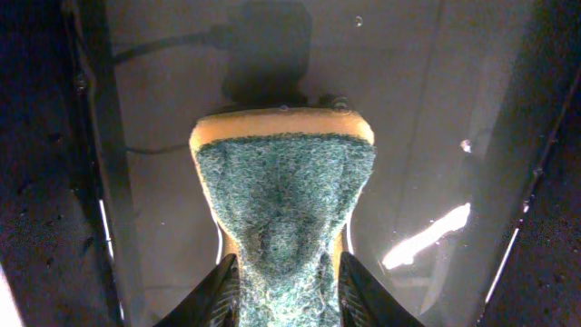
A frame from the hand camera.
**Question:** Camera distance of the spot at (373, 31), in centimetres?
**Answer:** The spot at (373, 31) sits about 9.6cm away.

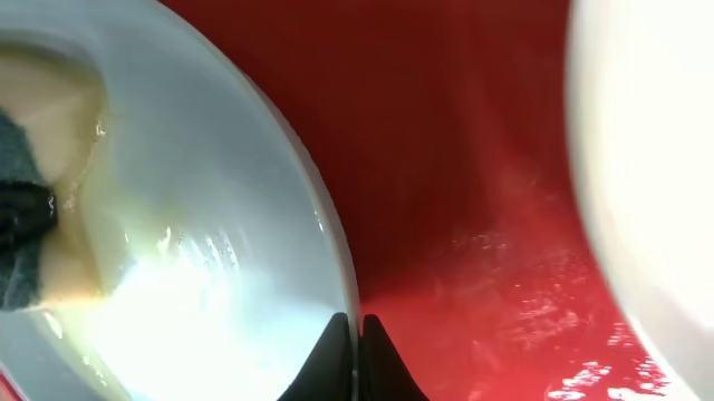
**Question:** Camera distance of the spot at (63, 354), in centimetres?
**Answer:** The spot at (63, 354) sits about 16.1cm away.

